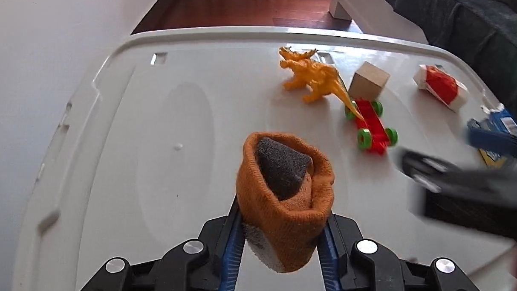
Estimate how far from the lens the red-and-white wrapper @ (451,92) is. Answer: Around 30 cm.
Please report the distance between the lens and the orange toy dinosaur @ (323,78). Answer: Approximately 26 cm.
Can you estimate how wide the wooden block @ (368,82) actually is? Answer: Around 3 cm, I'd say.
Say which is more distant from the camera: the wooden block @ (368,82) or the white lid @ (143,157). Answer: The wooden block is more distant.
